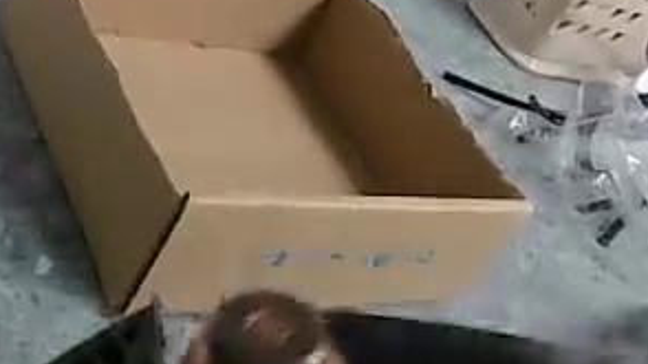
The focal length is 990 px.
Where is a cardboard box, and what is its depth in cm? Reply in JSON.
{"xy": [247, 133], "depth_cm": 40.2}
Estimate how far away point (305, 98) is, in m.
0.443
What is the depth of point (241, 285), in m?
0.309
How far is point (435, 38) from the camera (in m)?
0.560
